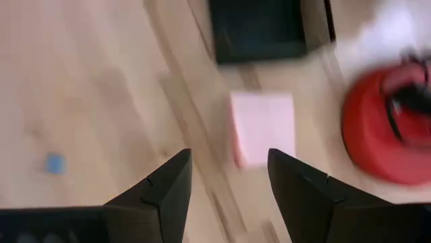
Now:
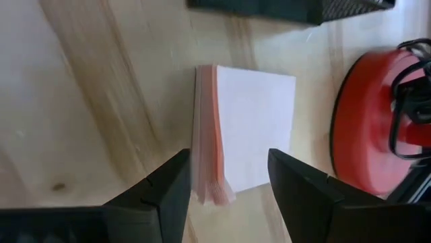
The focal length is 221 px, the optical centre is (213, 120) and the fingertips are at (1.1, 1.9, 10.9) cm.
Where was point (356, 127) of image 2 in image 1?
[359, 126]
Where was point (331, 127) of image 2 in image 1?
[341, 128]
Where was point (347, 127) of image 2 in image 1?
[353, 127]
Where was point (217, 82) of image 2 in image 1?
[233, 107]
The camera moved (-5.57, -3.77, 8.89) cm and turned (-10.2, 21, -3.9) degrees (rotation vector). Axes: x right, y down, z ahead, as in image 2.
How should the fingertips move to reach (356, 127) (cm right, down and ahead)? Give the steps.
In image 1: (359, 126)
Lens distortion: small
Without the rotation = (359, 126) rotated by (10.2, -21, 3.9) degrees = (263, 94)
Shift in x = 263 − 356 = -93 px
Pixels from centre = 263 − 213 = 50 px
Depth = (focal length × move right − pixels from centre × move ahead) / shift = (221 × (-5.57) − 50 × 8.89) / (-93) = (-1230.97 − 444.5) / (-93) = -1675.47 / (-93) = 18.0 cm
Right of the camera ≈ 11.8 cm
Down from the camera ≈ 0.6 cm
Offset = (right, down, depth) − fingertips = (11.8, 0.6, 18.0) − (1.1, 1.9, 10.9) = (10.7, -1.3, 7.1) cm
Between the fingers? no
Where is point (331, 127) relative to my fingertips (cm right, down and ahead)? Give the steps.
In image 1: (341, 128)
Lens distortion: small
Without the rotation = (341, 128) rotated by (10.2, -21, 3.9) degrees = (249, 95)
Shift in x = 249 − 331 = -82 px
Pixels from centre = 249 − 213 = 36 px
Depth = (focal length × move right − pixels from centre × move ahead) / shift = (221 × (-5.57) − 36 × 8.89) / (-82) = (-1230.97 − 320.04) / (-82) = -1551.01 / (-82) = 18.9 cm
Right of the camera = (x − centre x) × depth / focal length = (331 − 213) × 18.9 / 221 = 10.1 cm
Down from the camera = (y − centre y) × depth / focal length = (127 − 120) × 18.9 / 221 = 0.6 cm
Offset = (right, down, depth) − fingertips = (10.1, 0.6, 18.9) − (1.1, 1.9, 10.9) = (9.0, -1.3, 8.0) cm
Between the fingers? no
